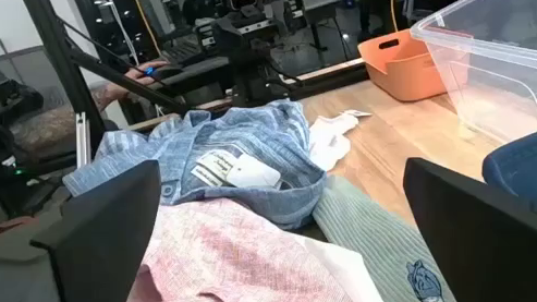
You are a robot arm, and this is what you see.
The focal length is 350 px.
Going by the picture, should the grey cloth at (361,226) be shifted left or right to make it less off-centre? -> left
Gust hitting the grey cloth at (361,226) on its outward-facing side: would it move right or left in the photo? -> left
